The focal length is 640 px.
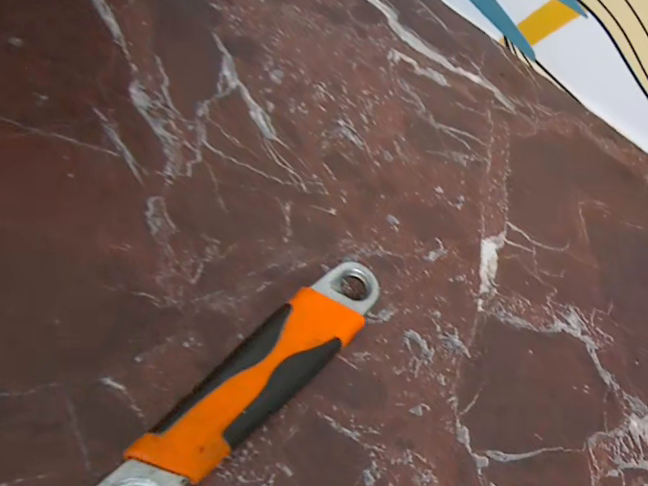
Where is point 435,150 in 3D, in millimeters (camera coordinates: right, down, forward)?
(64, -46, 365)

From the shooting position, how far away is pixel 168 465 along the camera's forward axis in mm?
230

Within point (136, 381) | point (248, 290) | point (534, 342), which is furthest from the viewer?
point (534, 342)

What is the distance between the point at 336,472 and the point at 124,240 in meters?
0.118

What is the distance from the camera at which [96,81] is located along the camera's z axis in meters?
0.314

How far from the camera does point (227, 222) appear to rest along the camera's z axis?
30.0 centimetres

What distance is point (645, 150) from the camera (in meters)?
0.474

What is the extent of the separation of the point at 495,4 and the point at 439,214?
0.575 feet

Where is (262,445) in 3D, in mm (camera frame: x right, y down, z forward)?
(-23, 74, 254)

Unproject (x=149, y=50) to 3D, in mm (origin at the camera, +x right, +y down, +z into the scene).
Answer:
(-70, -75, 332)

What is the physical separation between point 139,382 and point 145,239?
57mm

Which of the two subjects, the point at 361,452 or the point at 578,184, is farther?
the point at 578,184

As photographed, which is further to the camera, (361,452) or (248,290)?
(248,290)

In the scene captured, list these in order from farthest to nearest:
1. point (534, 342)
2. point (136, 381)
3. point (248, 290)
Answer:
point (534, 342), point (248, 290), point (136, 381)

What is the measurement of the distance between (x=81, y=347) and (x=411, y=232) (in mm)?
153

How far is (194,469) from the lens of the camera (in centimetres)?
23.1

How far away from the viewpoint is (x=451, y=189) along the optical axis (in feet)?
1.166

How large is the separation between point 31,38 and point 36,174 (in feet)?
0.197

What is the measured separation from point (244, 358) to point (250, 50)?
0.524ft

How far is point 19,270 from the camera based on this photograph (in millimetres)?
263

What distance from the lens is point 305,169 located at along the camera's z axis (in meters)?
0.329

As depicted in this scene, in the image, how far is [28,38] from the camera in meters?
0.314

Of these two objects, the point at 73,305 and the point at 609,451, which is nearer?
the point at 73,305
